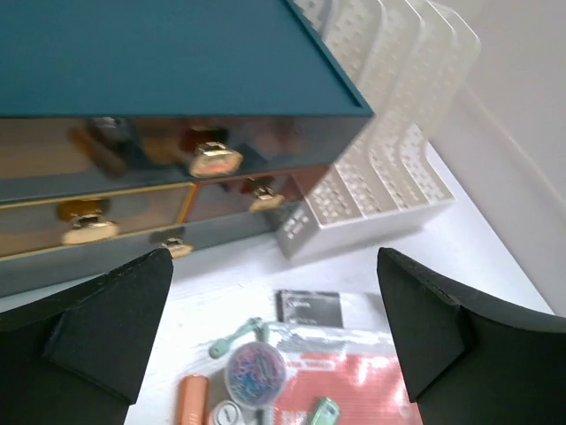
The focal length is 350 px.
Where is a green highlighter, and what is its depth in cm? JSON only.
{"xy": [327, 412], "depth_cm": 37.2}
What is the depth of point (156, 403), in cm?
32.8
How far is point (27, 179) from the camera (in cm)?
20.9
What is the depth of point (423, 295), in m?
0.101
